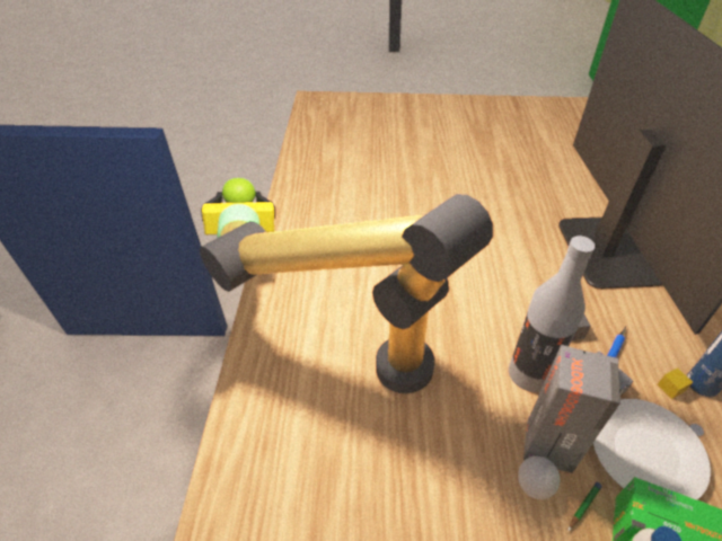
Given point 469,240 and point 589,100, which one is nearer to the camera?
point 469,240

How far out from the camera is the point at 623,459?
726mm

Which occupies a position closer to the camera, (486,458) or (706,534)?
(706,534)

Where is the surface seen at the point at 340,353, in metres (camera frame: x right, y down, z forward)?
(-0.036, 0.146, 0.880)

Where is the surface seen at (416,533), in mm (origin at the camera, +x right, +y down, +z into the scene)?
(76, 356, 668)

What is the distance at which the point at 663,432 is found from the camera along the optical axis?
0.753 meters

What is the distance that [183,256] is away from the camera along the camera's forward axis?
4.816ft

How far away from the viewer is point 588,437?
2.108ft

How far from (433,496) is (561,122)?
1183 millimetres

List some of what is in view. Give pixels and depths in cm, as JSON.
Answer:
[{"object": "cube", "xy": [675, 383], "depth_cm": 78.3}, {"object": "ball", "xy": [538, 477], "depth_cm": 66.3}, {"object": "bottle", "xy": [551, 319], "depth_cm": 68.7}]

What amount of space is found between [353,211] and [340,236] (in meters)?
0.537

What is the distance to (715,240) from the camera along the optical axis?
72.8 centimetres

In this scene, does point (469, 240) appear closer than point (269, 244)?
Yes

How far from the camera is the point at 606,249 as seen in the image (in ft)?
3.311

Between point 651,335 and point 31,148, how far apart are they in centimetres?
142.5

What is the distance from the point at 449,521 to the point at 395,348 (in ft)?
0.829

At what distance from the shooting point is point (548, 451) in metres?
0.696

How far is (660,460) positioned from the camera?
0.723m
